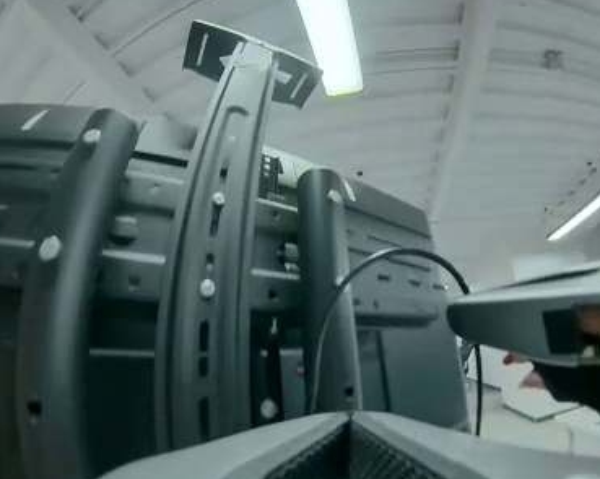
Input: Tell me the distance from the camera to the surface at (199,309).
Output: 8 in
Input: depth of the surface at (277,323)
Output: 9 in
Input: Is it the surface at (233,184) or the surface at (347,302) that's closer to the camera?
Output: the surface at (347,302)
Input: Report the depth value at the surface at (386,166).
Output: 87 in
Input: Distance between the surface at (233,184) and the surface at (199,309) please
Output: 5 in
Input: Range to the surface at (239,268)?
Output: 9 in
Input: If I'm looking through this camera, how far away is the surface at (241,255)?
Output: 9 in
